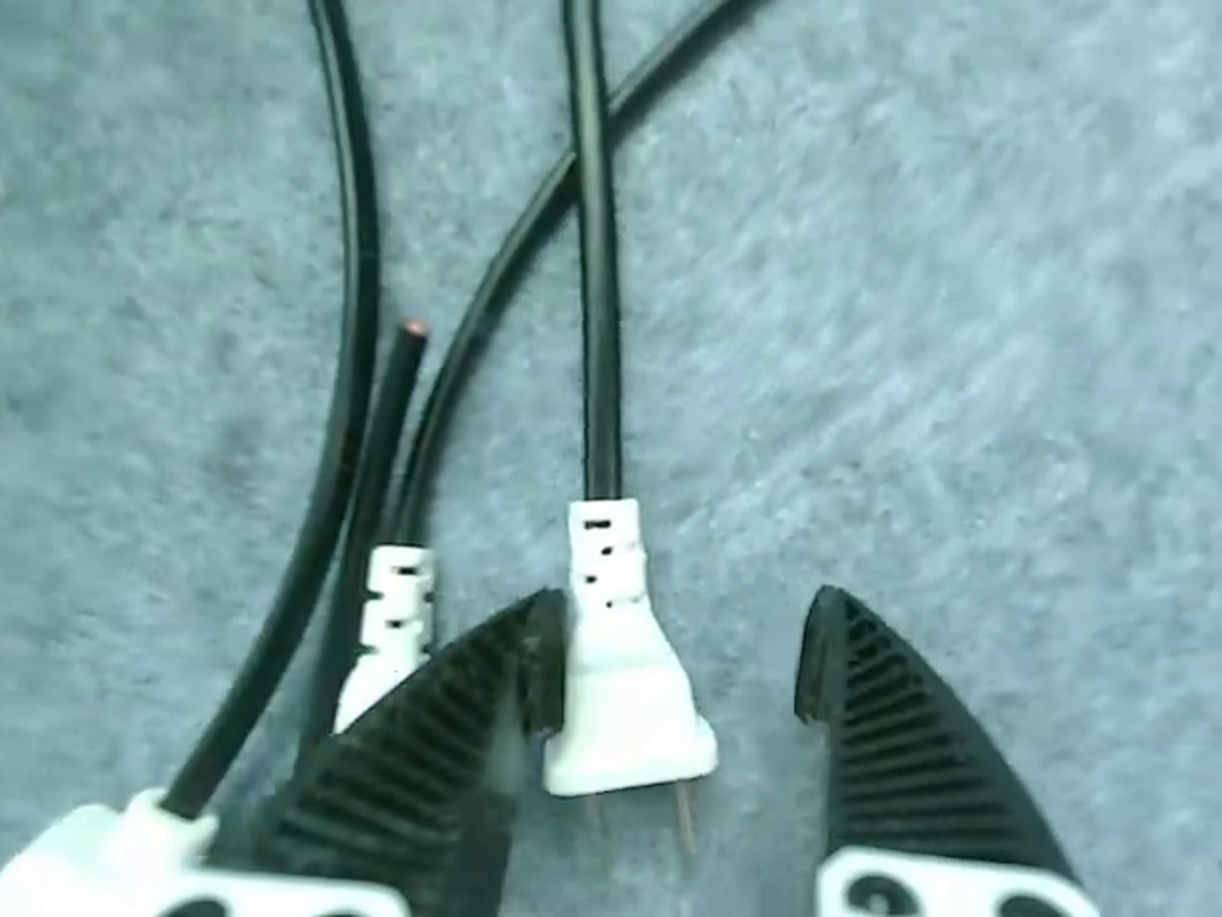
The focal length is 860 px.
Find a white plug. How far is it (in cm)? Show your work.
Pixel: (634, 726)
Edge pixels: (631, 499), (631, 786)
Apparent span = 786 - 499 = 287 px
Physical span: about 3.8 cm
Depth = focal length * physical span / apparent span = 860 * 3.8 / 287 = 11.4 cm
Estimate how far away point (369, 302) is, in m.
0.121
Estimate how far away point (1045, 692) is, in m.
0.132
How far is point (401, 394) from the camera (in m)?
0.120
